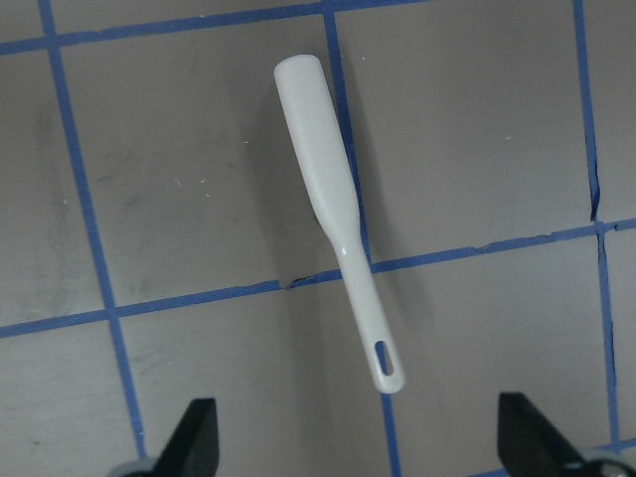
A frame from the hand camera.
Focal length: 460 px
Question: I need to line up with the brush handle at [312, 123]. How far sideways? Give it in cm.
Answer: left: 2.0 cm

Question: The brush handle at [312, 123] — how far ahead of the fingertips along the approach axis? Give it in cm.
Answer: roughly 21.8 cm

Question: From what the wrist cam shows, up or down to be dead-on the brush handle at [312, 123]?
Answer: up

